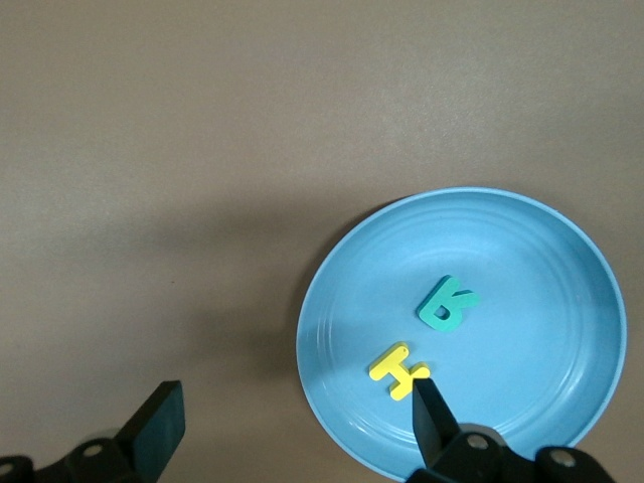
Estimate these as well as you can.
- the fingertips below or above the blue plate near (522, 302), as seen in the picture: Below.
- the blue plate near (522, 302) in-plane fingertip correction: 139 mm right and 12 mm up.
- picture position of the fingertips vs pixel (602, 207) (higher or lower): Lower.
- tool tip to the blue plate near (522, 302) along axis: 85 mm.
